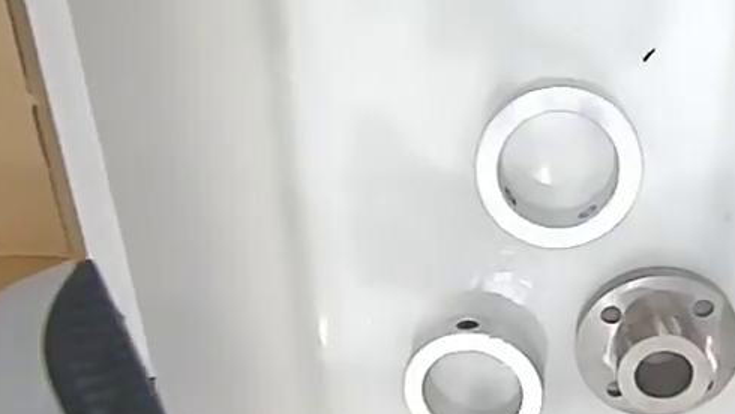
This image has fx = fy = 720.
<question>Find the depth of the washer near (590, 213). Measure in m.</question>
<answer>0.223 metres</answer>
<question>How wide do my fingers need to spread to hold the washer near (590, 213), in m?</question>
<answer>0.049 metres</answer>
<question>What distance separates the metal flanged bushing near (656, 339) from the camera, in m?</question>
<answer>0.225 metres</answer>
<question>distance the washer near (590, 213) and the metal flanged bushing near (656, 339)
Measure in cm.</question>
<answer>4.5 centimetres</answer>
